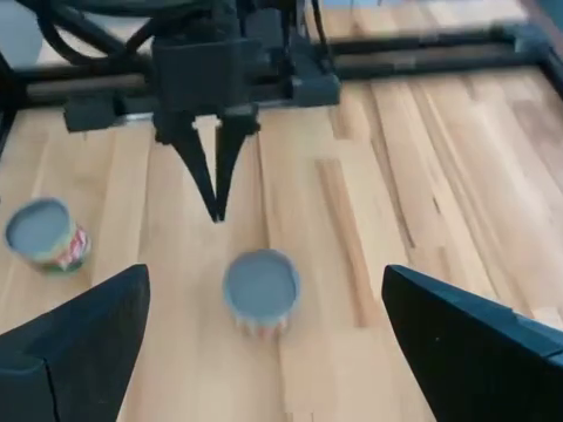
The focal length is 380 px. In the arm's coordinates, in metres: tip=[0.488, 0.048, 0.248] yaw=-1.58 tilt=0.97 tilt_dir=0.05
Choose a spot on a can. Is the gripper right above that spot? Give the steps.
Can: at (262, 285)
Where the gripper would land: (271, 409)
Gap right in the image ≈ -0.005 m
Gap up in the image ≈ 0.088 m
Image right, in the arm's axes = (cos(yaw), sin(yaw)) = (cos(-1.58), sin(-1.58)) = (-0.009, -1.000)
Image up, in the arm's axes = (-sin(yaw), cos(yaw)) = (1.000, -0.009)
Move = gap right × image right + gap up × image up = -0.005 × (-0.009, -1.000) + 0.088 × (1.000, -0.009) = (0.088, 0.004) m
Goal = tip + move = (0.488, 0.048) + (0.088, 0.004) = (0.576, 0.052) m
Distance to move = √(0.088² + 0.004²) = 0.088 m
Lined up (within 0.02 m)? 0.088 ≥ 0.02, so no
